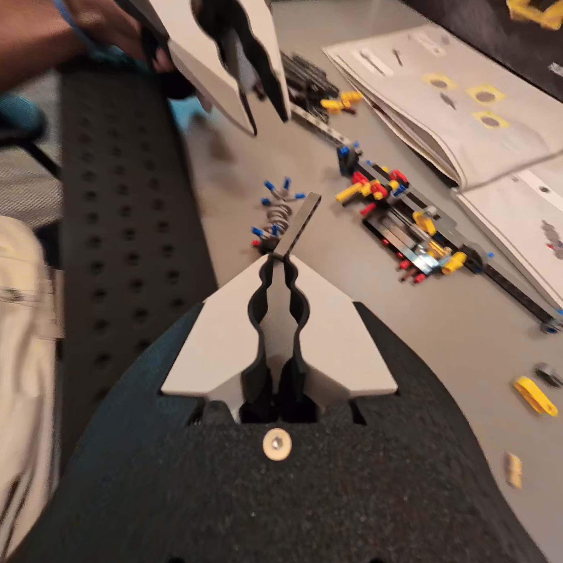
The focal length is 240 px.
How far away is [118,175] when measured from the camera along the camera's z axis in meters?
0.193

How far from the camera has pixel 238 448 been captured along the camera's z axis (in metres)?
0.049

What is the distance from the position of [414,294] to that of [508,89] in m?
0.308

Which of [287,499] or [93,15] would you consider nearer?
[287,499]

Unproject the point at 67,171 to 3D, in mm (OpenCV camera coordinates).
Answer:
(-174, -89, 192)

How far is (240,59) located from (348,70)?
183mm

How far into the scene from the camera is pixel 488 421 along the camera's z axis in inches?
6.22

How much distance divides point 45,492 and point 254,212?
0.237 meters

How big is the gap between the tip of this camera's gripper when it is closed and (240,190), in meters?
0.104

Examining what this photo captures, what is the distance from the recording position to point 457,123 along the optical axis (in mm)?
248

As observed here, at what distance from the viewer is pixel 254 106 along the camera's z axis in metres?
0.264

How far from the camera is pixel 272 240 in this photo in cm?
18.0

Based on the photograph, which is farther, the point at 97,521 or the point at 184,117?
the point at 184,117

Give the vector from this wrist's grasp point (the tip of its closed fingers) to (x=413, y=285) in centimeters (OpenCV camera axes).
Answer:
(10.9, 1.8, 4.1)

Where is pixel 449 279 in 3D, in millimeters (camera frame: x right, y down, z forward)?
(140, -2, 197)

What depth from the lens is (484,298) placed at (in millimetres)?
192

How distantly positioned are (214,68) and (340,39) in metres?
0.299

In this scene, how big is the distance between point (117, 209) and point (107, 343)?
0.102m

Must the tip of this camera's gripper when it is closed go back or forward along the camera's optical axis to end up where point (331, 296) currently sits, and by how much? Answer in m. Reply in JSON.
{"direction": "back", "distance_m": 0.054}

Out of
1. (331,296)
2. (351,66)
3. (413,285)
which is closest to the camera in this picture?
(331,296)

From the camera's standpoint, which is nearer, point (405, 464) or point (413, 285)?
point (405, 464)

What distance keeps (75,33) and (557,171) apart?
488mm

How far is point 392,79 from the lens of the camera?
288 mm

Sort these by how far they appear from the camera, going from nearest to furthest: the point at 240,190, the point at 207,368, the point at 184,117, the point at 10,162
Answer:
the point at 207,368
the point at 240,190
the point at 184,117
the point at 10,162

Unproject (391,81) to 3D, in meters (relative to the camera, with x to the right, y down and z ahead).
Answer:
(0.134, -0.242, 0.286)

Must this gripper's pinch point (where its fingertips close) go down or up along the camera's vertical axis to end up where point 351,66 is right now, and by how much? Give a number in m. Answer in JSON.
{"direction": "up", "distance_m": 0.252}

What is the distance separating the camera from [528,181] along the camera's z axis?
23.6cm
